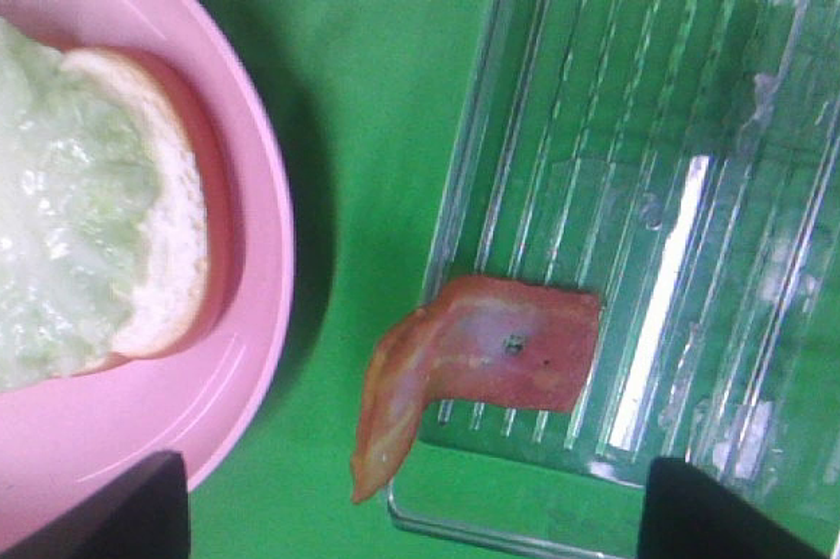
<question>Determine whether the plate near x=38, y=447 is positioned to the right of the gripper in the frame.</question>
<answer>no</answer>
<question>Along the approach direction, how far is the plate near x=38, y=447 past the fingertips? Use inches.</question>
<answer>Something like 4.6 inches.</answer>
